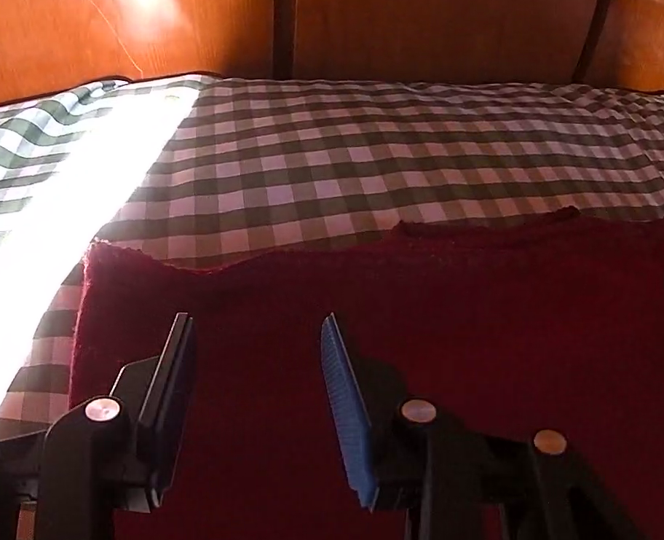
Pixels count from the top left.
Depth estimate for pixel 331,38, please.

38.1 centimeters

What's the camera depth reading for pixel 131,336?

16.3 centimeters

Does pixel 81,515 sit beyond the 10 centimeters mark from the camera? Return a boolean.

false

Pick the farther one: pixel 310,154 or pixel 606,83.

pixel 606,83

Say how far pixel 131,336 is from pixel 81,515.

12.0 centimeters

